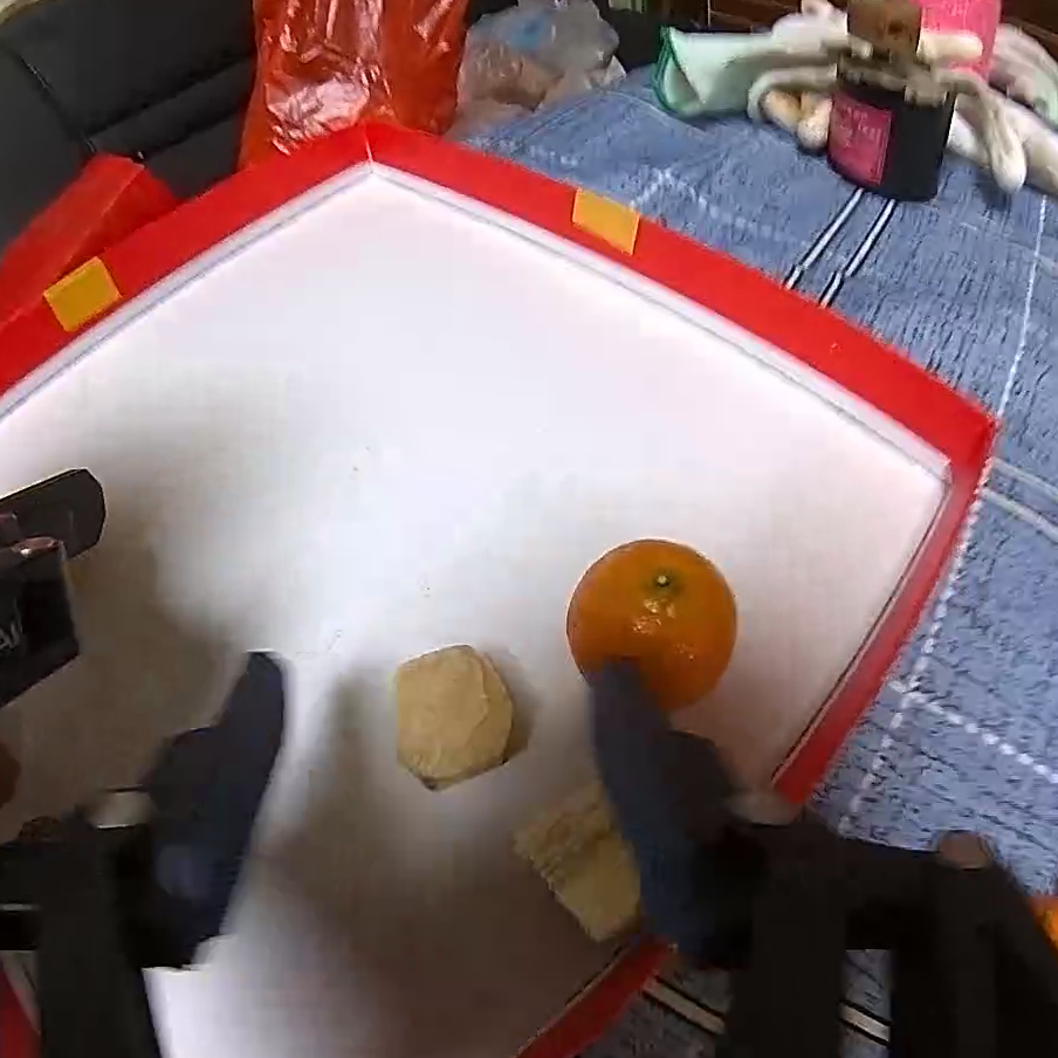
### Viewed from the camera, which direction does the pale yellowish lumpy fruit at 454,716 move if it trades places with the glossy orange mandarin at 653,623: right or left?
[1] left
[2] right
[2]

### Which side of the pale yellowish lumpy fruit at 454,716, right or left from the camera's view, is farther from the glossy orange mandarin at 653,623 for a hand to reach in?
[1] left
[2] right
[1]

